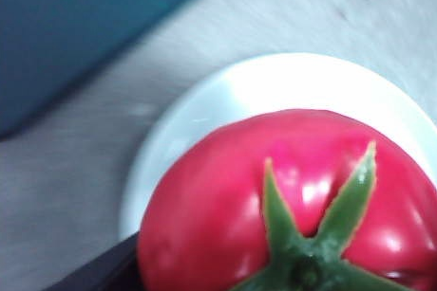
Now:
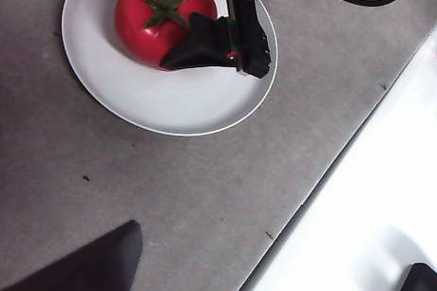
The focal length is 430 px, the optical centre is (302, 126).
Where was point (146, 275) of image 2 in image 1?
out of view
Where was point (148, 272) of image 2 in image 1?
out of view
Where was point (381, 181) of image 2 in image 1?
out of view
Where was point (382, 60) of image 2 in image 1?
out of view
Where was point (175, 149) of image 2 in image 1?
out of view
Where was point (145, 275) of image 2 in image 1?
out of view
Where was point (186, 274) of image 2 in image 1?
out of view
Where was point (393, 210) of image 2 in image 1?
out of view
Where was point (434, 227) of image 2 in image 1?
out of view
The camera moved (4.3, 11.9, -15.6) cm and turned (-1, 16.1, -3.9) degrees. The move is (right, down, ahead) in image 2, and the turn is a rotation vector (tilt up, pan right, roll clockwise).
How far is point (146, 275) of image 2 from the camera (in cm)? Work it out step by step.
Match in image 1: out of view, so can't triangulate
Depth by eye ≈ 33.8 cm
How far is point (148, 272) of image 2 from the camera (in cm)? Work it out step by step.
Match in image 1: out of view, so can't triangulate
Depth by eye ≈ 33.9 cm
